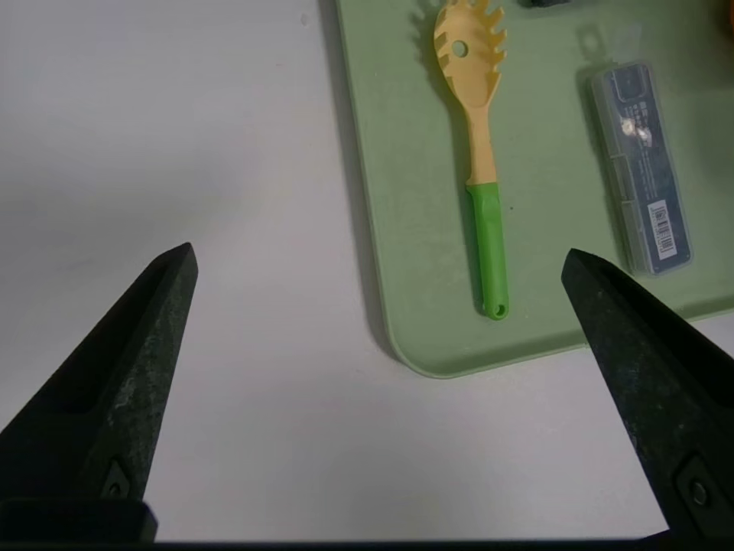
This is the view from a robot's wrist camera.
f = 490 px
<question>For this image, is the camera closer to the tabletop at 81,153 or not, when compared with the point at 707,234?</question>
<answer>yes</answer>
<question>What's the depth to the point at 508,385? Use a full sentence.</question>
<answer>In camera coordinates, the point at 508,385 has a depth of 0.299 m.</answer>
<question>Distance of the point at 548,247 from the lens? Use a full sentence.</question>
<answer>From the lens, the point at 548,247 is about 0.298 m away.</answer>
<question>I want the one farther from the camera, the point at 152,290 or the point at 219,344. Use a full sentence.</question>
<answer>Between the point at 152,290 and the point at 219,344, the object deeper in the scene is the point at 219,344.</answer>
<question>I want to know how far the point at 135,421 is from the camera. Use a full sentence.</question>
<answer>The image puts the point at 135,421 at a depth of 0.080 m.</answer>
